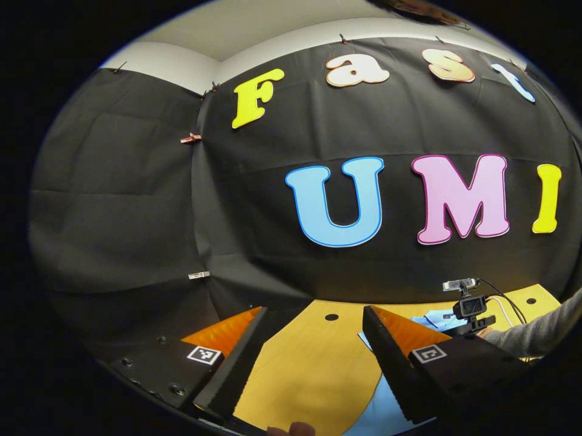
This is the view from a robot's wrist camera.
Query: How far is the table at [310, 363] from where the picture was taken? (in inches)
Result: Approx. 15.1 in
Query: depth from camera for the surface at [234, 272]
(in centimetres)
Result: Approx. 81.3 cm
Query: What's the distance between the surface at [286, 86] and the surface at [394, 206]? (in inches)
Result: Approx. 27.4 in
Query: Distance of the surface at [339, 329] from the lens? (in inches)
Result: Approx. 21.2 in
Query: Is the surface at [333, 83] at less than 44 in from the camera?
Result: Yes
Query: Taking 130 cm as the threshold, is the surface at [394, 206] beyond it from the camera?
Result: No
